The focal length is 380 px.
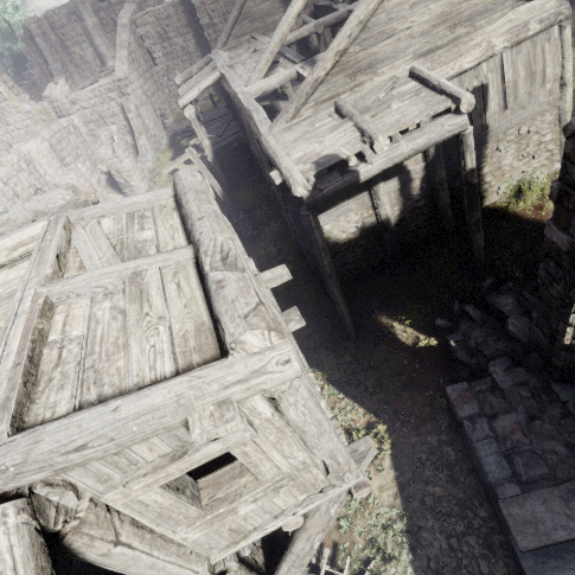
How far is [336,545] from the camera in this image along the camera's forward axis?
29.6 feet

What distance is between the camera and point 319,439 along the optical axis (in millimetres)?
4177

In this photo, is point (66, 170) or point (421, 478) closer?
point (421, 478)

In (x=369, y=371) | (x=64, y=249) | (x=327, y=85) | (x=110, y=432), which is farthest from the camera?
(x=369, y=371)

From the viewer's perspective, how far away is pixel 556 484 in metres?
7.10

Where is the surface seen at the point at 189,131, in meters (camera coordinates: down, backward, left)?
(-8.87, -21.71, 5.49)

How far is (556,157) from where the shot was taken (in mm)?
12839

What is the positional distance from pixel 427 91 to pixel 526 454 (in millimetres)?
8810

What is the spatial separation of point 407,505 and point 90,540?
25.1 feet

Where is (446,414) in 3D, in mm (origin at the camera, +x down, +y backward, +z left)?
(3321, -9754, -4193)

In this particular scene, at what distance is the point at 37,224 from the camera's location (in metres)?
6.36

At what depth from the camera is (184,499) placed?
4027 millimetres

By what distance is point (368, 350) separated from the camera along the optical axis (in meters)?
11.9

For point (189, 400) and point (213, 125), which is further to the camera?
point (213, 125)

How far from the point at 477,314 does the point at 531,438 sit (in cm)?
358

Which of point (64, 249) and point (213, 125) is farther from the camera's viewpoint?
point (213, 125)

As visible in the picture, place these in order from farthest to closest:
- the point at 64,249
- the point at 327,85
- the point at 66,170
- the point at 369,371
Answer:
the point at 66,170 → the point at 369,371 → the point at 327,85 → the point at 64,249

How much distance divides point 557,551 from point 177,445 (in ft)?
24.5

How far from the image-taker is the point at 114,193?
2704cm

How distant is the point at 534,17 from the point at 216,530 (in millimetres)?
14069

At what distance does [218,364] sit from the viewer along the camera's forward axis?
11.0 ft

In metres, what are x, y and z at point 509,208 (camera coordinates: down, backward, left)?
(-2.82, -12.83, -7.87)

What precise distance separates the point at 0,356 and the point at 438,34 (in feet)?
38.3
